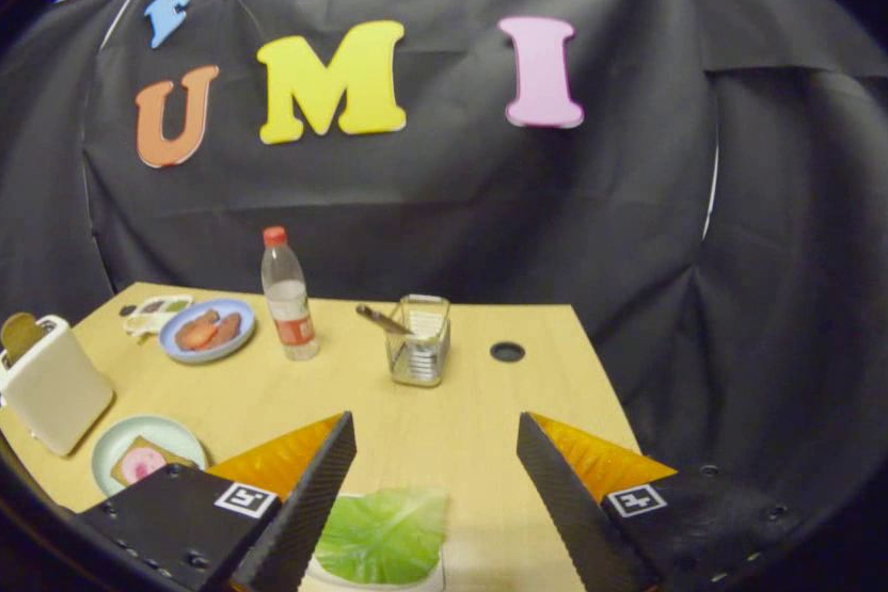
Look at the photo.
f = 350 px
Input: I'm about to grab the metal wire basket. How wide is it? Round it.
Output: 8cm
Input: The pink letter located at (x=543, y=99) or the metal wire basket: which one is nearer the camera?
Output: The metal wire basket
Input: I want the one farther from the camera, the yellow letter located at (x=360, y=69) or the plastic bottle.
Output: The yellow letter
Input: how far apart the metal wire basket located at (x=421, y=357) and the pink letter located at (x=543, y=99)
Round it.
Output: 61cm
